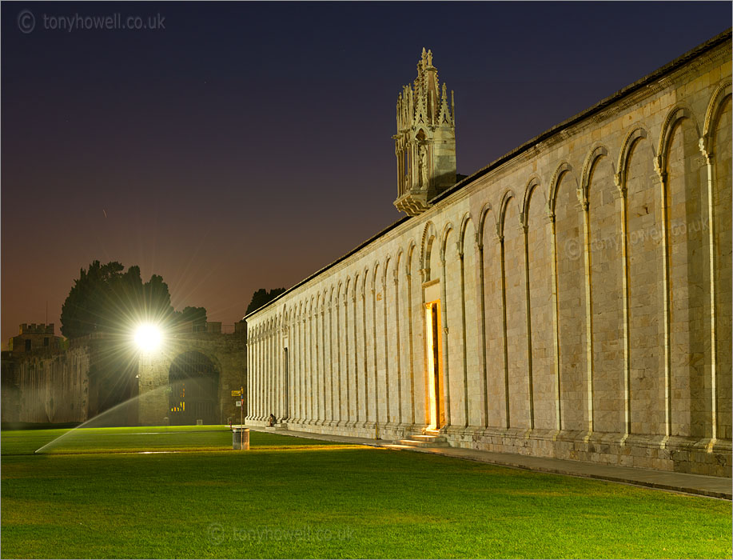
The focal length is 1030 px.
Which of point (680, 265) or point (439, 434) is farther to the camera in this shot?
point (439, 434)

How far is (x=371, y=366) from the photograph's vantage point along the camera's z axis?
50.4 m

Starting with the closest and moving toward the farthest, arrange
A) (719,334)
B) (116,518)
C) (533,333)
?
(116,518) → (719,334) → (533,333)

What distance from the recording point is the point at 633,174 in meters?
24.3

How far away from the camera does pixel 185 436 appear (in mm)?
56938

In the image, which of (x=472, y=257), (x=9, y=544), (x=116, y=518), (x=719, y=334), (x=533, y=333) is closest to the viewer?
(x=9, y=544)

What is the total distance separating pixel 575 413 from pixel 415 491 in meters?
9.74

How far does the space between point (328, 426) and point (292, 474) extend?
35504 millimetres

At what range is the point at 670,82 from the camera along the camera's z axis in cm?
2239

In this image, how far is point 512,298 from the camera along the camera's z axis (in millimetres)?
31984

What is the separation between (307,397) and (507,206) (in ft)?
119

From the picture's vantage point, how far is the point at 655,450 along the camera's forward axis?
22.3 metres

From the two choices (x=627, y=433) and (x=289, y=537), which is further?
(x=627, y=433)

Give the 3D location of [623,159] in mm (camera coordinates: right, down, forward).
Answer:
(6140, -2879, 24641)

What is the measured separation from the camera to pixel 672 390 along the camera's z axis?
22.3m

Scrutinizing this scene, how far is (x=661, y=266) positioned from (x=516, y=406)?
9.76 metres

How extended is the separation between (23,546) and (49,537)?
29.8 inches

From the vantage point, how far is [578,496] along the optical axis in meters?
17.1

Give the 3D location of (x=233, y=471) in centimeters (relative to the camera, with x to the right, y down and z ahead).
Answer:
(-318, 459, 2469)

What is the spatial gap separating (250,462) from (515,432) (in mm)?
8150

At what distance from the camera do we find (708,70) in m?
21.0

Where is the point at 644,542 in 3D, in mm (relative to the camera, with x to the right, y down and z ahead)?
(3212, 3023, 11891)

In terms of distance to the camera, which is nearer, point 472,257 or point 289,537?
point 289,537
